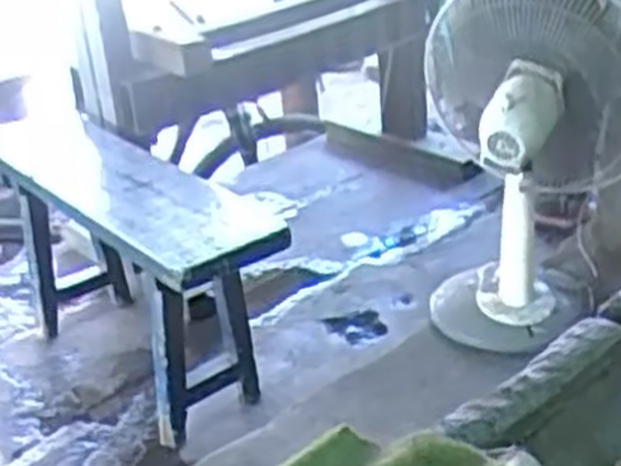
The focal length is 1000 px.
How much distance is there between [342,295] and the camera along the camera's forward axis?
8.005 feet

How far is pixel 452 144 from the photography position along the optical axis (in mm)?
2878

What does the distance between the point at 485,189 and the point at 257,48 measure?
71.2cm

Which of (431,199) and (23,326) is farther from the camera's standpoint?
(431,199)

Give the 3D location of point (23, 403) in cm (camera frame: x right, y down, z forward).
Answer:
(-61.9, 36.9, 218.1)

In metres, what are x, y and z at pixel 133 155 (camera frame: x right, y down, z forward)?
(-0.358, -0.157, 2.054)

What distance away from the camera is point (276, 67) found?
2.62 m

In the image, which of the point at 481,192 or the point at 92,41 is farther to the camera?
the point at 481,192

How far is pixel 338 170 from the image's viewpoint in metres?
2.98

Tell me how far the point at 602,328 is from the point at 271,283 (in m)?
2.52

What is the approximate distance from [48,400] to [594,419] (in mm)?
2008

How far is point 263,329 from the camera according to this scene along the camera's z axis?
2.36 meters

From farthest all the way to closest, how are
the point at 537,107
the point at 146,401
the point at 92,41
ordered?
the point at 92,41
the point at 146,401
the point at 537,107

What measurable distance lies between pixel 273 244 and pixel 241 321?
0.49m

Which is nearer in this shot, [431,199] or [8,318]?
[8,318]

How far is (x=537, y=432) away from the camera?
27.6cm

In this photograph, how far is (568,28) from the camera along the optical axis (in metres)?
1.55

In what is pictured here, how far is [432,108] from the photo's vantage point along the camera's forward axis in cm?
278.5

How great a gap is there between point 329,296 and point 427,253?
0.902 ft

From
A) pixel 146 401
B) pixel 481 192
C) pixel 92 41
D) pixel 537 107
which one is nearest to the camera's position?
pixel 537 107

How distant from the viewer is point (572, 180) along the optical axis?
185.1 centimetres

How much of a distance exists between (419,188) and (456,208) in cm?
29.1

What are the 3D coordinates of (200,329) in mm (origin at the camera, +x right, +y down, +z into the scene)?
(-260, 229, 2366)
